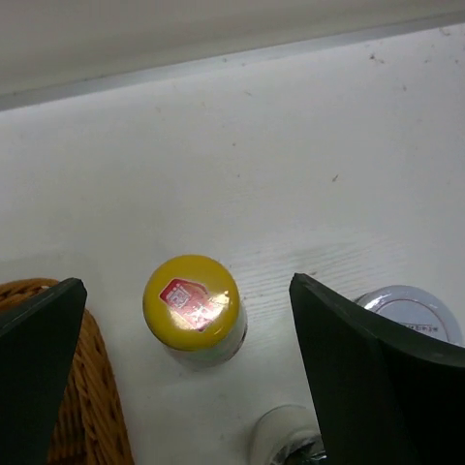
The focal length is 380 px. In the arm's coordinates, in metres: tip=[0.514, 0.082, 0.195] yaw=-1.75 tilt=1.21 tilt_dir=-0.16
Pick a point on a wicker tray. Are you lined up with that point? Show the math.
Wicker tray: pixel (88, 435)
Going straight down, the gripper lands at: (186, 285)
Offset right in the image ≈ -0.072 m
Offset up in the image ≈ -0.069 m
Image right, in the arm's axes = (cos(yaw), sin(yaw)) = (cos(-1.75), sin(-1.75)) = (-0.178, -0.984)
Image up, in the arm's axes = (-sin(yaw), cos(yaw)) = (0.984, -0.178)
Move = offset right × image right + offset up × image up = -0.072 × (-0.178, -0.984) + (-0.069) × (0.984, -0.178) = (-0.055, 0.083) m
Goal = tip + move = (0.514, 0.082) + (-0.055, 0.083) = (0.459, 0.165) m
Length of the move = √((-0.055)² + 0.083²) = 0.100 m
Lined up (within 0.02 m)? 0.100 ≥ 0.02, so no
